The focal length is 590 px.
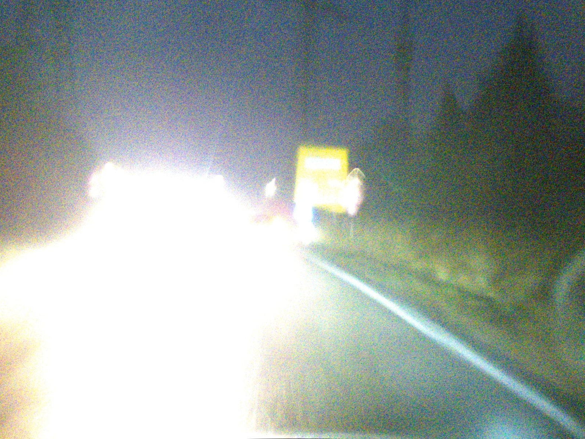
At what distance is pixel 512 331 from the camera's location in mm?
7829

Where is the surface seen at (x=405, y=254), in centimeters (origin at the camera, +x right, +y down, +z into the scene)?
(430, 127, 2248)

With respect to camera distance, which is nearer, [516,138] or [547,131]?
[547,131]

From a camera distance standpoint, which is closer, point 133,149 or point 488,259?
point 488,259

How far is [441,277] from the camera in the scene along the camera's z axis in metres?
16.0

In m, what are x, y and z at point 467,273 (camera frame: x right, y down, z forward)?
(4.57, 1.34, 15.39)

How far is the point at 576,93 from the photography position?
1471 cm

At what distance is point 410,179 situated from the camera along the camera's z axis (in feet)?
102

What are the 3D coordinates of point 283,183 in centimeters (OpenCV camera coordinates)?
(-60, -237, 4071)

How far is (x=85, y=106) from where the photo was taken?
29323 mm

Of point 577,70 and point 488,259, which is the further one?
point 488,259

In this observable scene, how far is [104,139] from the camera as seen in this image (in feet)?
97.4

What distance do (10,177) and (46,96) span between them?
444 inches

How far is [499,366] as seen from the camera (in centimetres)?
608

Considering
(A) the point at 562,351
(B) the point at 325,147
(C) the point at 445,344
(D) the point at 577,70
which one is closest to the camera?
(A) the point at 562,351

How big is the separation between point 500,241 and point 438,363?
494 inches

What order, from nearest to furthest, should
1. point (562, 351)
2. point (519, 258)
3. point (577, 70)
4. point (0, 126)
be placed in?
point (562, 351) < point (577, 70) < point (519, 258) < point (0, 126)

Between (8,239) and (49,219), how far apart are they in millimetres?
10147

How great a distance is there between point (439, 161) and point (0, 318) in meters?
20.3

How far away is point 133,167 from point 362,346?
25147 mm

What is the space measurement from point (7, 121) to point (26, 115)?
15.1 feet

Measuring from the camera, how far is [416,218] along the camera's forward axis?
90.8 ft

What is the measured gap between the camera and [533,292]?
42.0 ft
